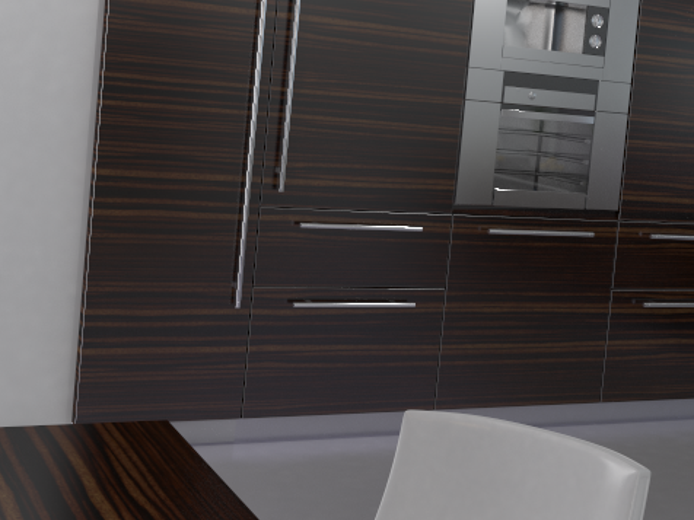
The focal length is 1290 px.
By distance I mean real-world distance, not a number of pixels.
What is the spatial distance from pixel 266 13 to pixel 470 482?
2676 mm

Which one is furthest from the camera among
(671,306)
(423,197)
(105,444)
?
(671,306)

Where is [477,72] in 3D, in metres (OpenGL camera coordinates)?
(0.52, 0.75, -5.09)

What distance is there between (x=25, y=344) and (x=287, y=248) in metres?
0.97

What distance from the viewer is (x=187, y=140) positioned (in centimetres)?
471

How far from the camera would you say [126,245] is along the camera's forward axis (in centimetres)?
469

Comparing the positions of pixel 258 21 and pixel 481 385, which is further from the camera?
pixel 481 385

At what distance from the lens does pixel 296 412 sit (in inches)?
199

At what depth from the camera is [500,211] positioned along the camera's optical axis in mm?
5260

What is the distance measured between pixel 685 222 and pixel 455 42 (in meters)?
1.39

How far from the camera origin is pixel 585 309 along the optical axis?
547 centimetres

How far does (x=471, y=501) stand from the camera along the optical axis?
96.8 inches

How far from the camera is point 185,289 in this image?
4.80m

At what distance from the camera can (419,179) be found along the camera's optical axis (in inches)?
200

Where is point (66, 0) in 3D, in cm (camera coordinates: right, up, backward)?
(-96, 89, -453)

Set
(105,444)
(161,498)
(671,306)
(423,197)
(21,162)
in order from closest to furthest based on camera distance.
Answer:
1. (161,498)
2. (105,444)
3. (21,162)
4. (423,197)
5. (671,306)

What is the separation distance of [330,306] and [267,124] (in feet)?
2.40

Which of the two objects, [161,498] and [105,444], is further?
[105,444]

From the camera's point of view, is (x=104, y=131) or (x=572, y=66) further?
(x=572, y=66)

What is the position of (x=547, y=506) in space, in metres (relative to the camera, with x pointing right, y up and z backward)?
(0.37, -0.45, -2.37)

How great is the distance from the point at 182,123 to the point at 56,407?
109 cm

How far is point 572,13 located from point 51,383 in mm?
2533

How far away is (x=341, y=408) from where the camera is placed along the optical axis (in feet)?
16.8
